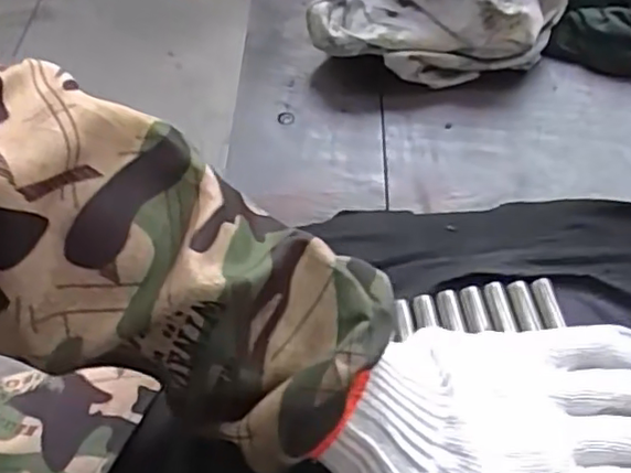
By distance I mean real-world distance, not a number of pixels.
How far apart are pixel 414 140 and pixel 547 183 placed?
96mm

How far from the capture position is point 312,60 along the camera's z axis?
520mm

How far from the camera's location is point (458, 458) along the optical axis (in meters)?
0.282

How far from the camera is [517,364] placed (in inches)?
12.74

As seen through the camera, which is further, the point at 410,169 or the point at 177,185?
the point at 410,169

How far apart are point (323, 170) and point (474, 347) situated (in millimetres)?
171

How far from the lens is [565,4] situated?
19.86 inches

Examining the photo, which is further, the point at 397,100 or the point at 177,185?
the point at 397,100

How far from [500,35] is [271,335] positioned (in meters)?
0.308

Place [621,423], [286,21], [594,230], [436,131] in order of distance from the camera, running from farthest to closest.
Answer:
[286,21], [436,131], [594,230], [621,423]

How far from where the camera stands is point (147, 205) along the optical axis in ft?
0.916

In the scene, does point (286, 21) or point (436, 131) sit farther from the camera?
point (286, 21)

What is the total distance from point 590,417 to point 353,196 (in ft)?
0.641

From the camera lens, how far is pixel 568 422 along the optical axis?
0.312 meters

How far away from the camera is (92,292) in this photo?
27.5 centimetres

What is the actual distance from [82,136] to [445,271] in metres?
0.220

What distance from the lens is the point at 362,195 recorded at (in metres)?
0.438

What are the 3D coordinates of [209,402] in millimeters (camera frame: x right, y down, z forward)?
(-42, 66, 289)

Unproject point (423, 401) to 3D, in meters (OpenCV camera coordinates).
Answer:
(0.047, 0.071, 0.295)

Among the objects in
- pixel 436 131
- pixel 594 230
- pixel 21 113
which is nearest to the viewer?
pixel 21 113

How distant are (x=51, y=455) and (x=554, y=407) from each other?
0.952 ft

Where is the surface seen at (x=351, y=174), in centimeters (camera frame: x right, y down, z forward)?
(2.4, -4.1, 44.8)

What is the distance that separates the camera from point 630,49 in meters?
0.490
